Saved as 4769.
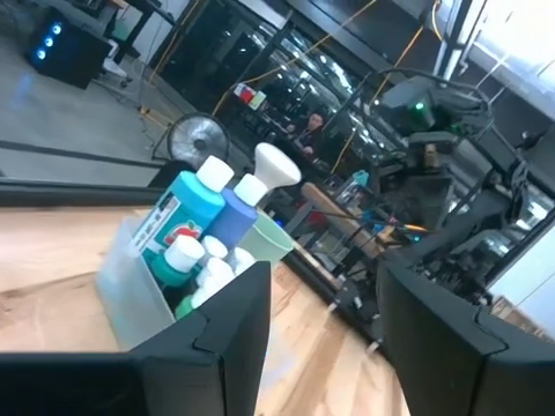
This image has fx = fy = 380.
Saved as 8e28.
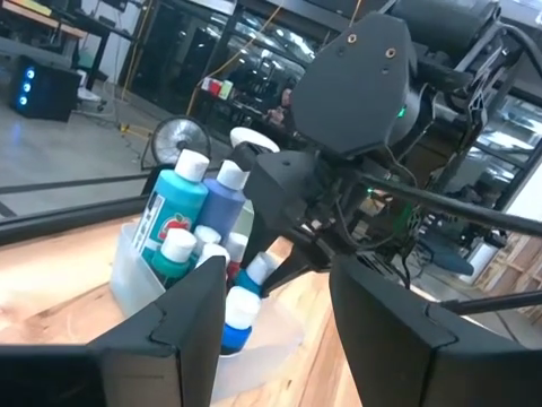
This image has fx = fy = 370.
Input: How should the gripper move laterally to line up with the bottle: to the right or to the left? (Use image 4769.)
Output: left
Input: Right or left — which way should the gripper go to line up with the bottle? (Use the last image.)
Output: left
